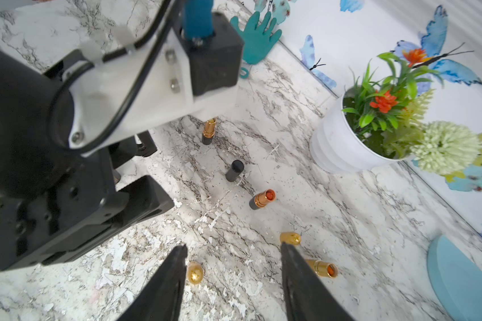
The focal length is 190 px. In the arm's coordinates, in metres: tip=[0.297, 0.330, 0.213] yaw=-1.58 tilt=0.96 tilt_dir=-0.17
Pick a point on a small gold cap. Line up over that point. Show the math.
Small gold cap: pixel (193, 272)
Where the gripper would land: (195, 256)
Gap right in the picture ≈ -0.003 m
Gap up in the picture ≈ -0.016 m
Picture right, in the arm's axes = (cos(yaw), sin(yaw)) = (cos(-1.58), sin(-1.58)) = (-0.009, -1.000)
Picture up, in the arm's axes = (-sin(yaw), cos(yaw)) = (1.000, -0.009)
Move = gap right × picture right + gap up × picture up = -0.003 × (-0.009, -1.000) + (-0.016) × (1.000, -0.009) = (-0.016, 0.003) m
Goal = tip + move = (0.297, 0.330) + (-0.016, 0.003) = (0.281, 0.333) m
Distance to move = √((-0.016)² + 0.003²) = 0.016 m
Lined up before moving (within 0.02 m)? 0.016 < 0.02, so yes
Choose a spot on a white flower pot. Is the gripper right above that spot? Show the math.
White flower pot: pixel (335, 145)
Where the gripper would land: (195, 256)
Gap right in the picture ≈ 0.202 m
Gap up in the picture ≈ 0.149 m
Picture right, in the arm's axes = (cos(yaw), sin(yaw)) = (cos(-1.58), sin(-1.58)) = (-0.009, -1.000)
Picture up, in the arm's axes = (-sin(yaw), cos(yaw)) = (1.000, -0.009)
Move = gap right × picture right + gap up × picture up = 0.202 × (-0.009, -1.000) + 0.149 × (1.000, -0.009) = (0.147, -0.203) m
Goal = tip + move = (0.297, 0.330) + (0.147, -0.203) = (0.444, 0.127) m
Distance to move = √(0.147² + (-0.203)²) = 0.251 m
Lined up (within 0.02 m)? 0.251 ≥ 0.02, so no
